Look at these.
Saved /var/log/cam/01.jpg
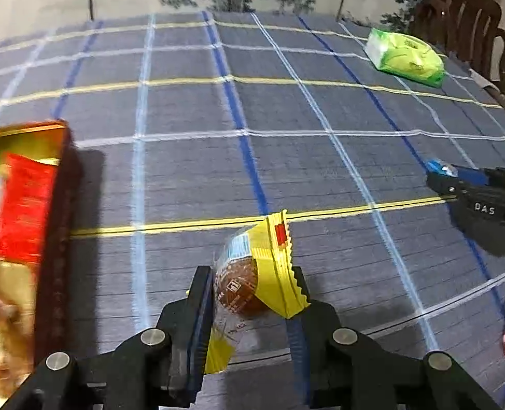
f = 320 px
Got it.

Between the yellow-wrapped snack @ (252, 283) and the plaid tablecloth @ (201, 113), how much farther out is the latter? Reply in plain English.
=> 24 centimeters more distance.
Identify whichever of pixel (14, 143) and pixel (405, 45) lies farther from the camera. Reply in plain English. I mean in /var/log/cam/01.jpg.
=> Farther: pixel (405, 45)
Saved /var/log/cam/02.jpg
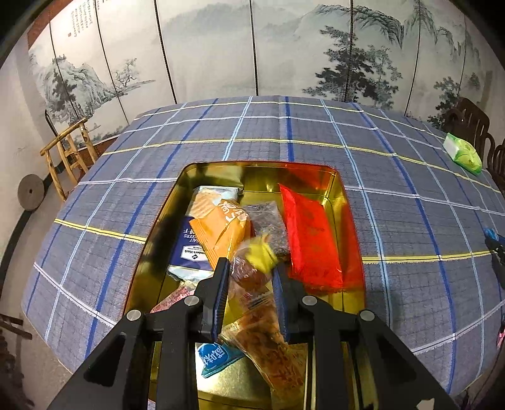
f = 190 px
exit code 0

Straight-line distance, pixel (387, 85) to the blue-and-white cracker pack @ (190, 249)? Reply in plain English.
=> Approximately 127 centimeters.
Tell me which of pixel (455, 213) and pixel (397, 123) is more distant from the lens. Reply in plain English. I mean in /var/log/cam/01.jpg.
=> Pixel (397, 123), it's more distant.
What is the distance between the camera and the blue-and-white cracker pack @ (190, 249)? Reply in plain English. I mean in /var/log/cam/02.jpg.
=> About 18 centimeters from the camera.
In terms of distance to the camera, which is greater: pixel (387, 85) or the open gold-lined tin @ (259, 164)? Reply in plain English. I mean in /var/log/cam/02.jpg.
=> Pixel (387, 85) is the more distant one.
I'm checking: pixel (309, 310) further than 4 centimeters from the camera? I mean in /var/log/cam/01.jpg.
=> yes
